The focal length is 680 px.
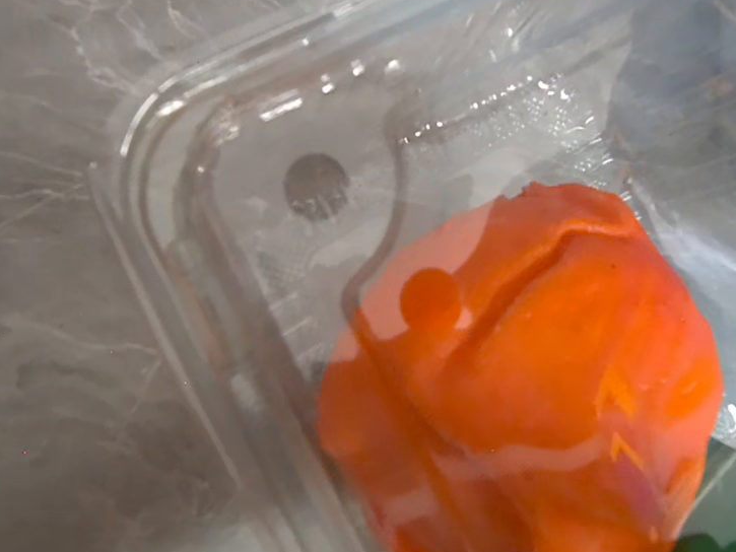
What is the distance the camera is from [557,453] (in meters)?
0.108

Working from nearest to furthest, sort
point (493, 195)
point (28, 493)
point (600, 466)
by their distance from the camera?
point (600, 466) → point (28, 493) → point (493, 195)

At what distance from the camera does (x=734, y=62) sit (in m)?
0.190

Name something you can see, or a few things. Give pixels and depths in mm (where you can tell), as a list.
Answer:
- orange (522, 404): 108 mm
- clear clamshell container (169, 207)

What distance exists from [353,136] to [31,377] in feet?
0.267

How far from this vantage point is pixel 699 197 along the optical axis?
184 millimetres

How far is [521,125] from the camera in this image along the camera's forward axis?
6.80 inches

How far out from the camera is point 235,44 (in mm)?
158

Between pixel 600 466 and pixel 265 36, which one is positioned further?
pixel 265 36

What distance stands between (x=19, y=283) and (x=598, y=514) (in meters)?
0.117

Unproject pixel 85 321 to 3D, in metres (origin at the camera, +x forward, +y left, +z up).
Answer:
(0.148, 0.056, -0.008)

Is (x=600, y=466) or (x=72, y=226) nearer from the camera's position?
(x=600, y=466)

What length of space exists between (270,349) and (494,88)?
0.082 meters

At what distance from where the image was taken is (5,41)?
0.148 metres

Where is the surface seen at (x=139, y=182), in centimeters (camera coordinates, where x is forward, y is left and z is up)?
(15.2, 4.8, 1.9)

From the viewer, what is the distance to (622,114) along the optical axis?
7.08 inches

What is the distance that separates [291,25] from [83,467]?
0.325 feet

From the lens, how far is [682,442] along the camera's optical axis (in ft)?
0.377
